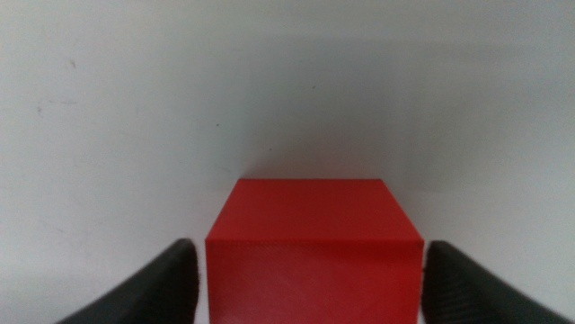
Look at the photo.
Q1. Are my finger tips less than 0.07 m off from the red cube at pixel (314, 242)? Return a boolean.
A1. true

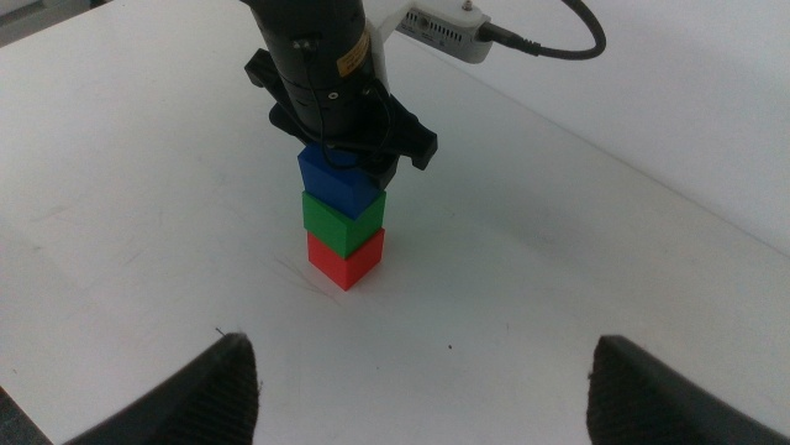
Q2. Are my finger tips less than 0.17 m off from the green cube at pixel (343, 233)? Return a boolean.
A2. false

